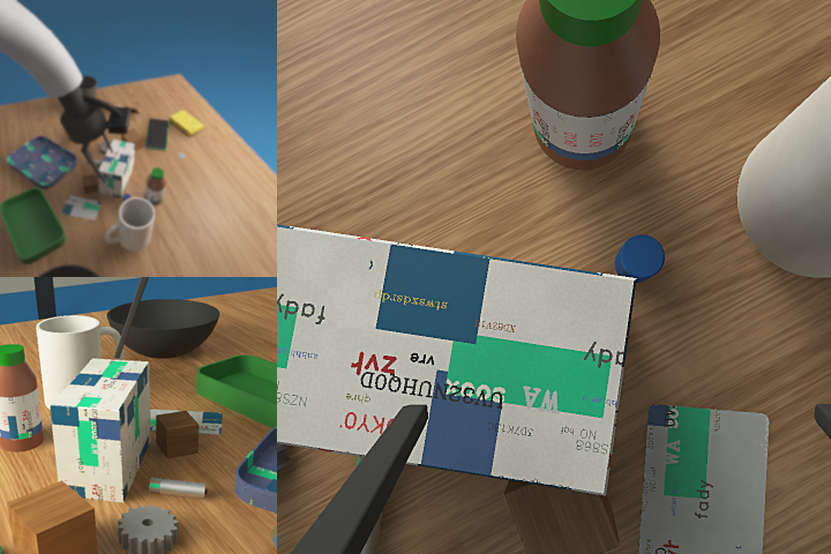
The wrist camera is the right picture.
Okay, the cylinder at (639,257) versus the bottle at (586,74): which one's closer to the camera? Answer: The bottle
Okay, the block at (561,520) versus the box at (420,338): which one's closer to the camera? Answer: The box
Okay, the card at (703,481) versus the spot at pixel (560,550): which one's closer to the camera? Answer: The spot at pixel (560,550)
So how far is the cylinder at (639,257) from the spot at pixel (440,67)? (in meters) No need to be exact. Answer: 0.13m
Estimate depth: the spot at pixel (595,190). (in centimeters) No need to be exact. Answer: 24cm
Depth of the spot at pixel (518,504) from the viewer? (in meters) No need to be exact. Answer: 0.19m
